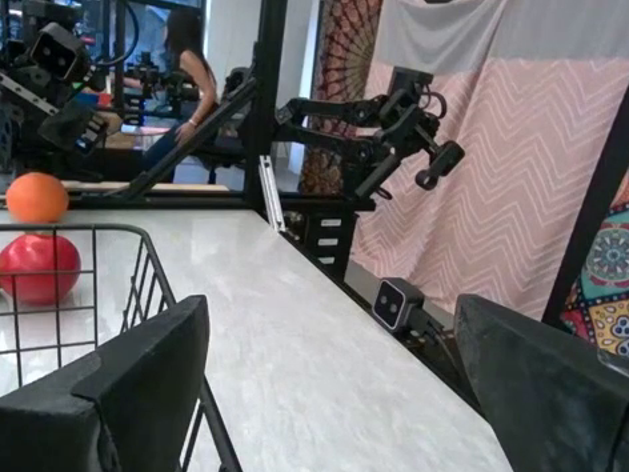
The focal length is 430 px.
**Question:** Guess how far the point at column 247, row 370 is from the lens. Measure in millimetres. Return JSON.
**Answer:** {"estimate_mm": 356}

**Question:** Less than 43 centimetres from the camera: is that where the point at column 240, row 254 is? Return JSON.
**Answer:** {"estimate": false}

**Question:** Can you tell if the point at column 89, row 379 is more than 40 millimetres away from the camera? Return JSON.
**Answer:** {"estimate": true}

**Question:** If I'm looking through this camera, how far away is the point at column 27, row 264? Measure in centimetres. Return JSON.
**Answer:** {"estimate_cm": 37.4}

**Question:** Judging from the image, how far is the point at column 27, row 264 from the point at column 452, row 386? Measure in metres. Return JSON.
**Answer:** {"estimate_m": 0.396}

